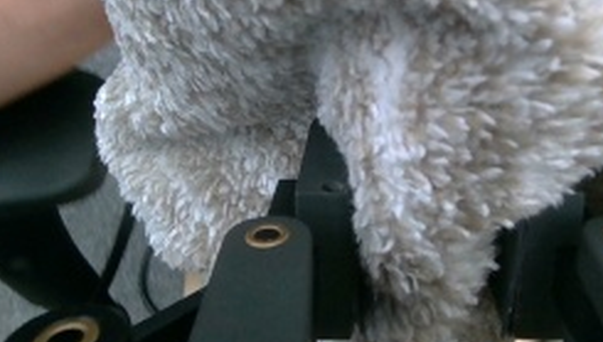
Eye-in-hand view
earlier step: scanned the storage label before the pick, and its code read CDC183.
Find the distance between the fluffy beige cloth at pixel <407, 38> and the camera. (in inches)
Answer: 2.7
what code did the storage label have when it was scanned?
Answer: CDC183
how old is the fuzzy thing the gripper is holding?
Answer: can't tell from the photo
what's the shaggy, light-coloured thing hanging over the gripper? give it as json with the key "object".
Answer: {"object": "fluffy cloth"}
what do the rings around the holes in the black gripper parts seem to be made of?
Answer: brass or a similar gold-coloured metal
